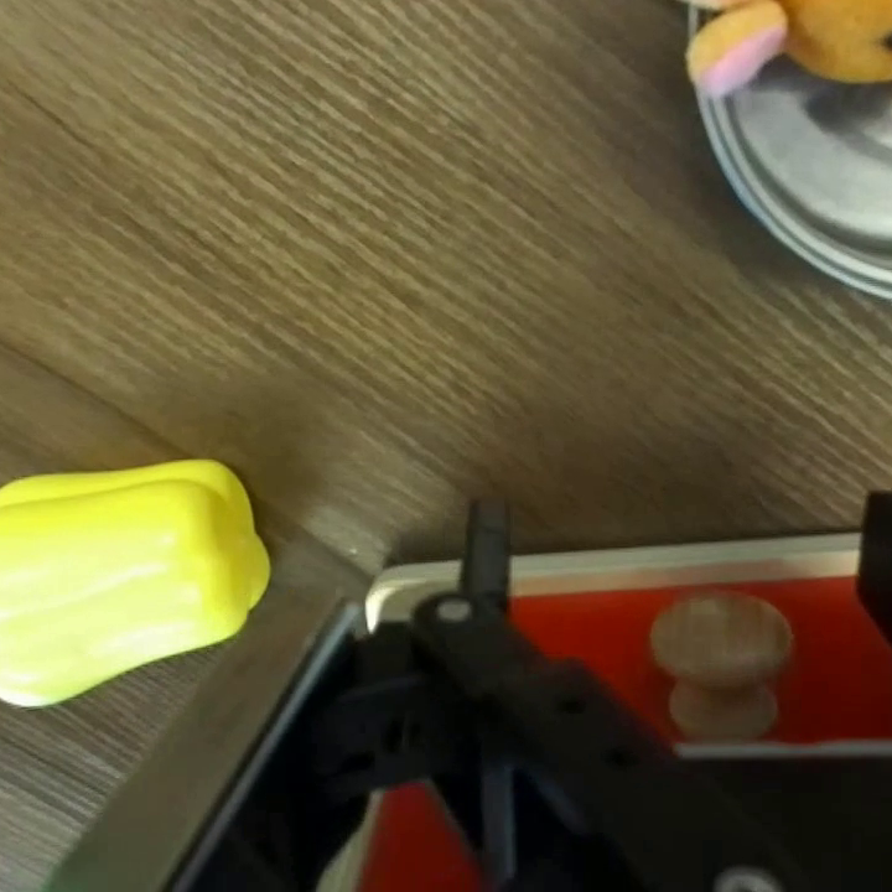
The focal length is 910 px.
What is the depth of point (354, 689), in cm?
11.2
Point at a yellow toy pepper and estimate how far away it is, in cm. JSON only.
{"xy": [104, 577], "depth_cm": 18.6}
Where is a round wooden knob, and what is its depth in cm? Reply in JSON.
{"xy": [721, 641], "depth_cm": 17.5}
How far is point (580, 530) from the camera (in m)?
0.219
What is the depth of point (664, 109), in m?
0.185
